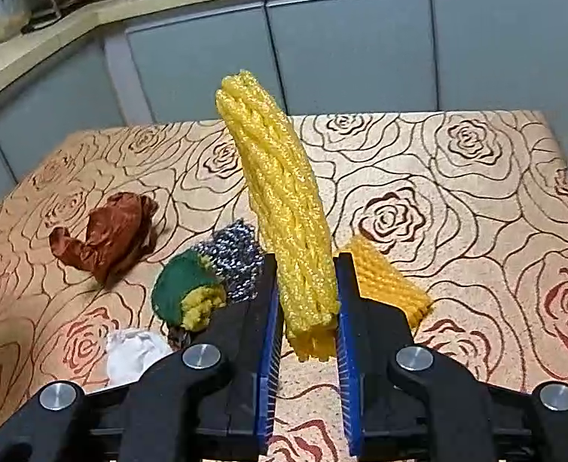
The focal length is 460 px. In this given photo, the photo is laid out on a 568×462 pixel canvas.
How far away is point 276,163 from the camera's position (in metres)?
0.115

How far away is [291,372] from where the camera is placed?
11.22 inches

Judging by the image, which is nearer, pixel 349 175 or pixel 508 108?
pixel 349 175

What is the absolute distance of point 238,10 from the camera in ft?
3.105

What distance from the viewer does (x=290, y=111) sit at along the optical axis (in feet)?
3.587

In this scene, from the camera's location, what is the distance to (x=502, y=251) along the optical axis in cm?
31.9

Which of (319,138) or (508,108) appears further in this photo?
(508,108)

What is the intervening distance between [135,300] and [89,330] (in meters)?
0.046

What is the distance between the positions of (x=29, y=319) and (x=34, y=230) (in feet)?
0.480

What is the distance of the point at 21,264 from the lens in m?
0.425

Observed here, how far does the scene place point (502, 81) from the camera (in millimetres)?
952

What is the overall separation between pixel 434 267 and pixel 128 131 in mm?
465

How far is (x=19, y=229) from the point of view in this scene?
0.476 meters

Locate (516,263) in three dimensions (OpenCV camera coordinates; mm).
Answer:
(167, 28, 306)

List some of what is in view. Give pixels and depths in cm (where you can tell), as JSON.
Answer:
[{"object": "green-yellow sponge", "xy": [184, 292], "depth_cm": 26.4}, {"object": "steel scourer", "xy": [237, 258], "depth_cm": 32.4}, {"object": "rolled yellow foam net", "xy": [282, 212]}, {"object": "brown wrapper", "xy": [109, 239], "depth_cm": 36.1}, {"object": "white tissue", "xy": [135, 352], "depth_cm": 28.7}]

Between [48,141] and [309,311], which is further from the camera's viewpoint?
[48,141]

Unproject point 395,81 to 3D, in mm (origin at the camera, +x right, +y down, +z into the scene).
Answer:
(256, -337, 1000)

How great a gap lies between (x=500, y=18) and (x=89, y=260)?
93.7cm
